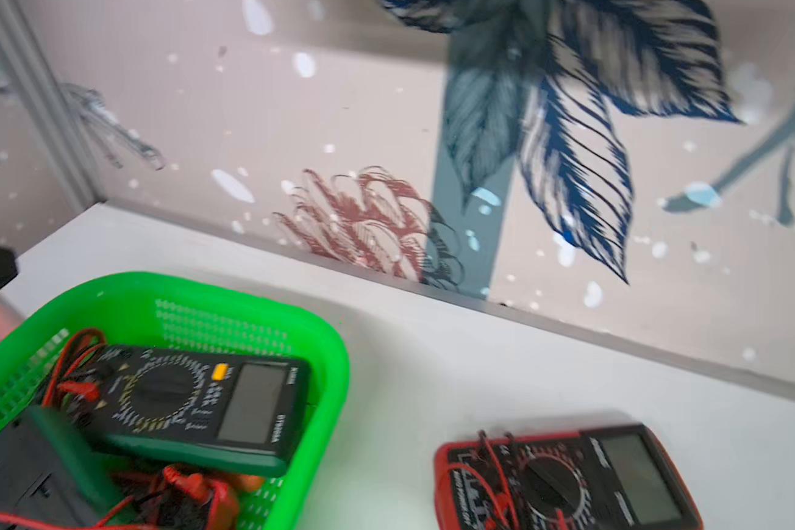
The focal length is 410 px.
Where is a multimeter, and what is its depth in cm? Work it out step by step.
Location: (600, 475)
Edges: (437, 513), (681, 480)
Size in pixels = sqrt((681 - 437)**2 + (513 - 480)**2) = 246 px
Real size ~ 18.9 cm
Depth = focal length * real size / size in pixels = 410 * 18.9 / 246 = 31.5 cm
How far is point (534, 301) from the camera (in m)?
0.496
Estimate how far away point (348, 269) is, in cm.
55.6
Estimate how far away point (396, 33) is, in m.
0.387
